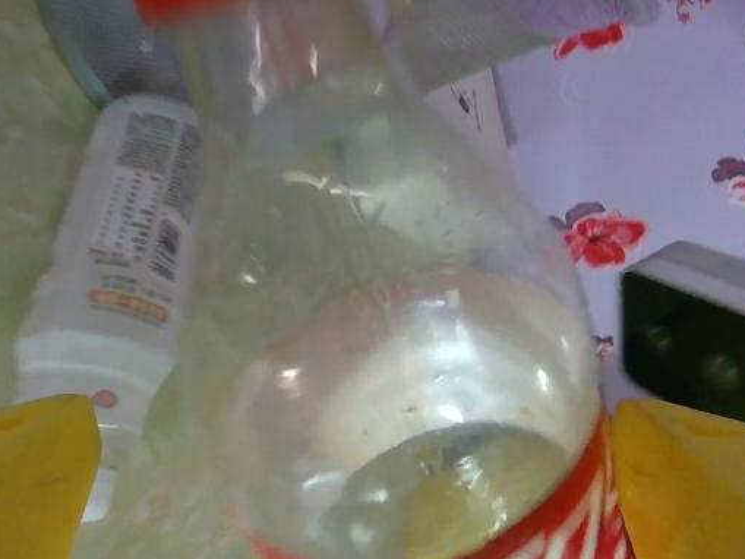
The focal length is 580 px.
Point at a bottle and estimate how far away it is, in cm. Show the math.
Position in the image: (98, 335)
Endpoints: (43, 278), (179, 328)
Size in pixels = √((179 - 43)² + (328 - 278)²) = 145 px
Real size ≈ 6.3 cm
Distance = focal length × real size / size in pixels = 580 × 6.3 / 145 = 25.2 cm
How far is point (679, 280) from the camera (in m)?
0.151
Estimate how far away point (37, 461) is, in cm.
7.8
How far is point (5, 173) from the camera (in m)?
0.285
